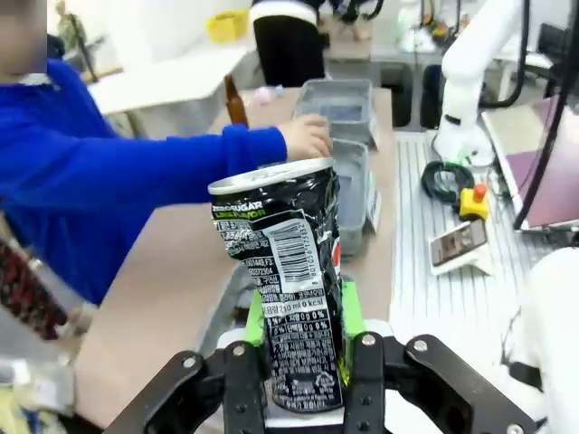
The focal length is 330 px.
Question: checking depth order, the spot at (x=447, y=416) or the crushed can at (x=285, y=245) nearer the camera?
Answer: The spot at (x=447, y=416)

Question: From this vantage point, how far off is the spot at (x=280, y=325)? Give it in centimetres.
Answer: 11.3 cm

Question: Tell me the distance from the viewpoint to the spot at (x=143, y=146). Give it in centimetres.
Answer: 46.1 cm

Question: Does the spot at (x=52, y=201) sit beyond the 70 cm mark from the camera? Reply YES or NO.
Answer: NO

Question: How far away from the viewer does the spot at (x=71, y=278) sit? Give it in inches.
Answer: 26.3 in

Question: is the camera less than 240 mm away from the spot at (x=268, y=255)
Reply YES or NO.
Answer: YES

